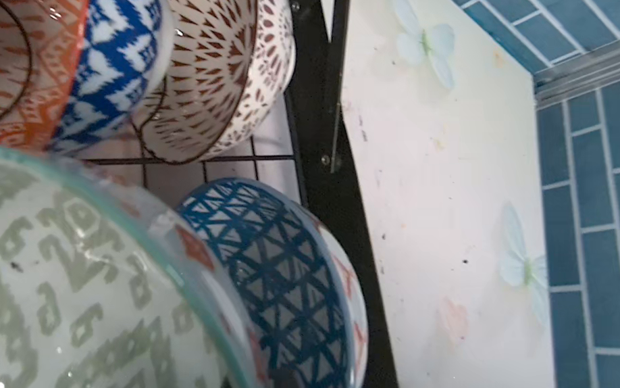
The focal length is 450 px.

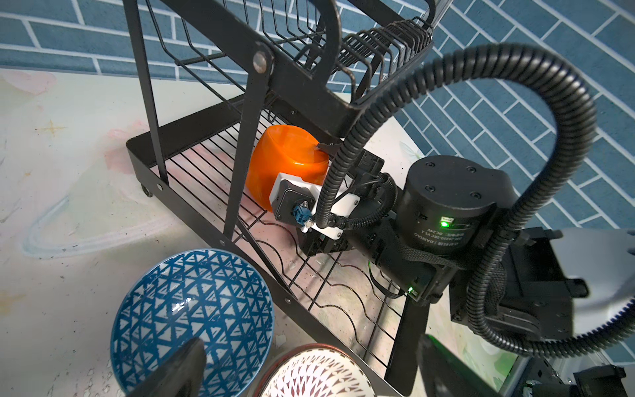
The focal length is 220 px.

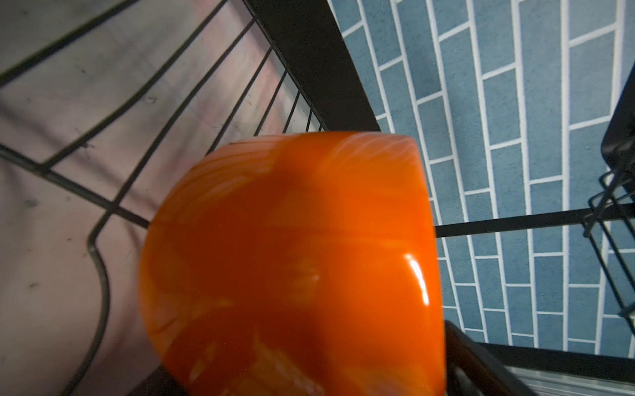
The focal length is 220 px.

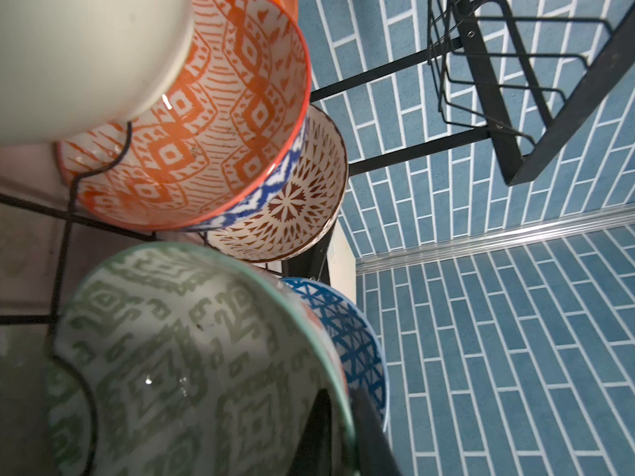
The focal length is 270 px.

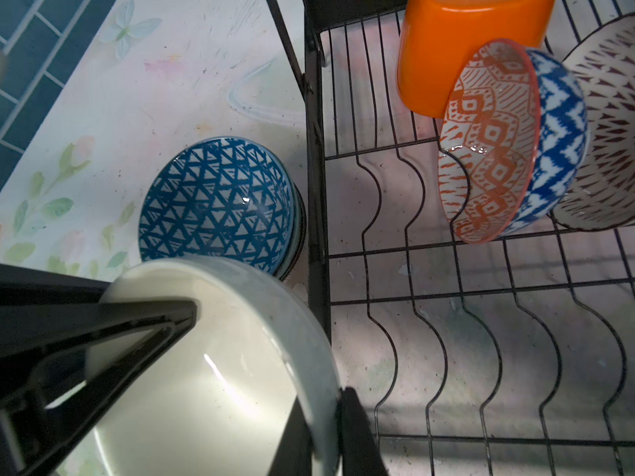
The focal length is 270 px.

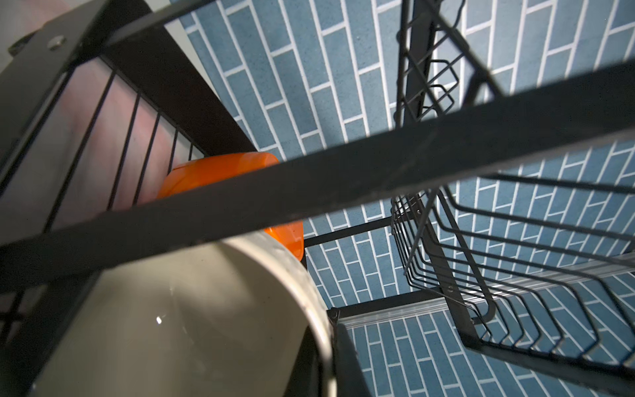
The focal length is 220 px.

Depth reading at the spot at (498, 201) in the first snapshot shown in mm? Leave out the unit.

496

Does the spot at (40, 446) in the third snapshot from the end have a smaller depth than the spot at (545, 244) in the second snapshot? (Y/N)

Y

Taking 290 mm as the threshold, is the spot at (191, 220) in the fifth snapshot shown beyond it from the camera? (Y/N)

N

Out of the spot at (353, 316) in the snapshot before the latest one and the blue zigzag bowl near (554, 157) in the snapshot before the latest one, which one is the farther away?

spot at (353, 316) in the snapshot before the latest one

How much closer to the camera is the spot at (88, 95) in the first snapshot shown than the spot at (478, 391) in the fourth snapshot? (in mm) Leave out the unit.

330

